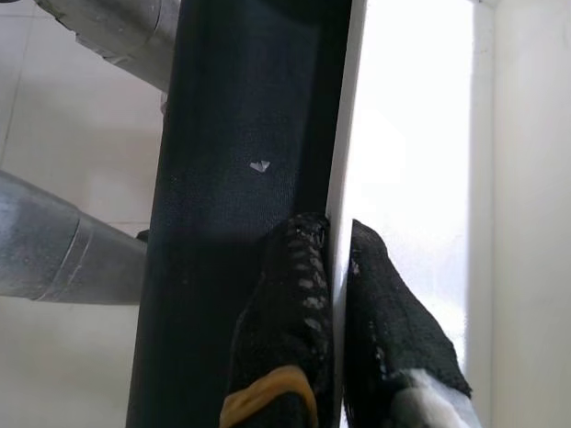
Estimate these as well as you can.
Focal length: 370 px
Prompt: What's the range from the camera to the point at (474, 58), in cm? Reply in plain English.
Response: The camera is separated from the point at (474, 58) by 16.8 cm.

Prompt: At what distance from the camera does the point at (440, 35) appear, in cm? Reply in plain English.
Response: Seen from the camera, the point at (440, 35) lies at a depth of 16.3 cm.

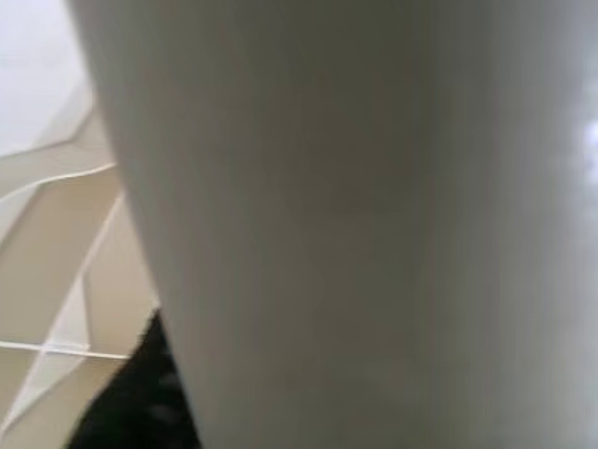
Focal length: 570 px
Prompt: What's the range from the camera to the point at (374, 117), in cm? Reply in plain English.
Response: The camera is separated from the point at (374, 117) by 4.7 cm.

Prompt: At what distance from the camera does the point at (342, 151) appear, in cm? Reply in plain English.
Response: Seen from the camera, the point at (342, 151) lies at a depth of 4.8 cm.

